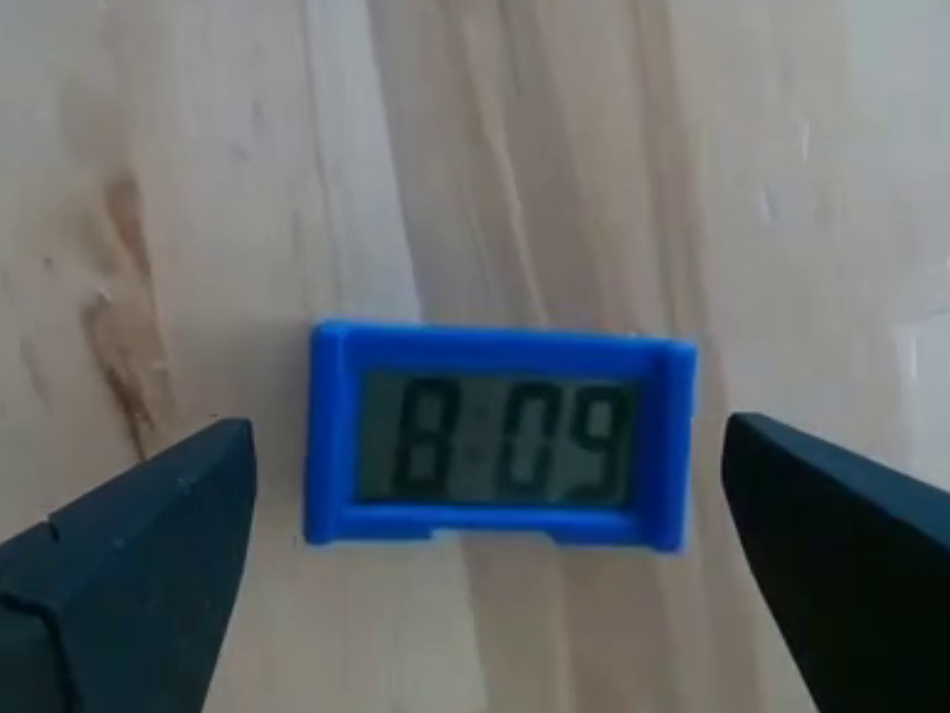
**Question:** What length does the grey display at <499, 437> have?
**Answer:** I'd guess 6.3 centimetres.

